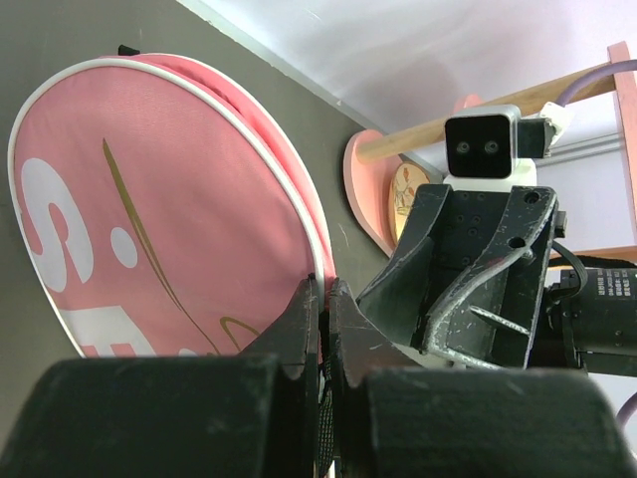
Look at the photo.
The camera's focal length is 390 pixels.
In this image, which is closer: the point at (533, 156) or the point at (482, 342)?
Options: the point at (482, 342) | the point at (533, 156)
the point at (482, 342)
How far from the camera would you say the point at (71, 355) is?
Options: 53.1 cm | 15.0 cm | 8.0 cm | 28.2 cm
28.2 cm
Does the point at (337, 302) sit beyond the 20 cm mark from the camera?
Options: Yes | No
No
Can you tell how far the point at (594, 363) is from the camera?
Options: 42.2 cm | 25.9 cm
25.9 cm
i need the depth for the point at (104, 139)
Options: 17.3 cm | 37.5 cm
17.3 cm
